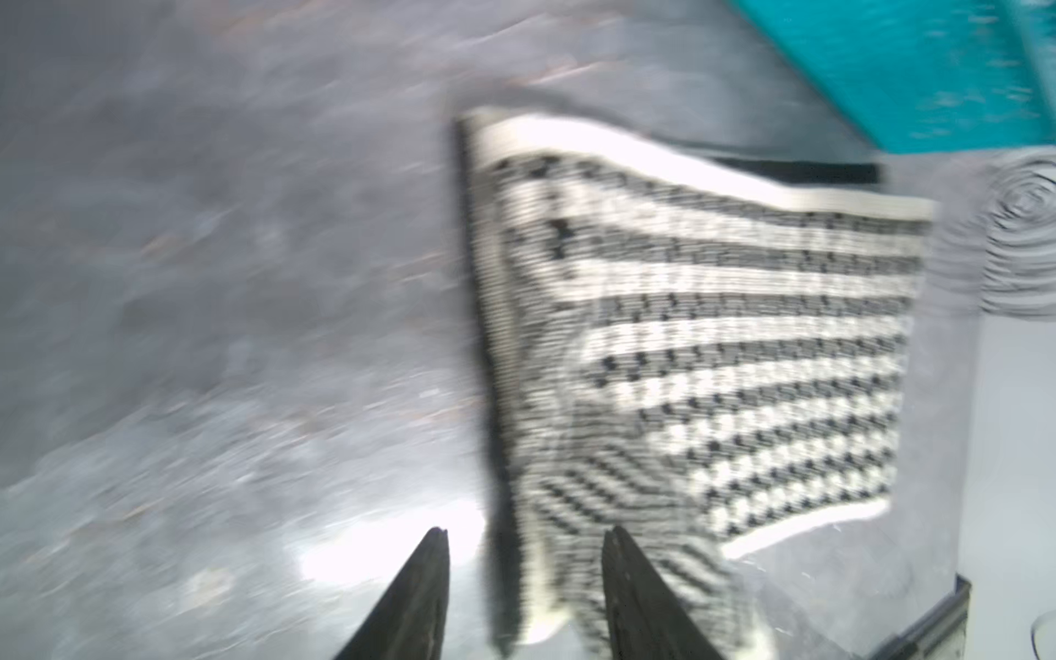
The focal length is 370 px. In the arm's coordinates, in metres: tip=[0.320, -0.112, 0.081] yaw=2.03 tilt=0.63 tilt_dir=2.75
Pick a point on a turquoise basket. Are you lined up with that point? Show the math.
Turquoise basket: at (936, 72)
Where the gripper would land if it went straight down: (441, 444)
Gap right in the picture ≈ 0.287 m
Gap up in the picture ≈ 0.187 m
Picture right, in the arm's axes = (cos(yaw), sin(yaw)) = (cos(2.03), sin(2.03)) = (-0.443, 0.896)
Picture up, in the arm's axes = (-sin(yaw), cos(yaw)) = (-0.896, -0.443)
Move = gap right · picture right + gap up · picture up = 0.287 · (-0.443, 0.896) + 0.187 · (-0.896, -0.443) = (-0.295, 0.174) m
Target = tip + move = (0.320, -0.112) + (-0.295, 0.174) = (0.025, 0.062) m
Distance to move = √((-0.295)² + 0.174²) = 0.342 m
Lined up (within 0.02 m)? 0.342 ≥ 0.02, so no
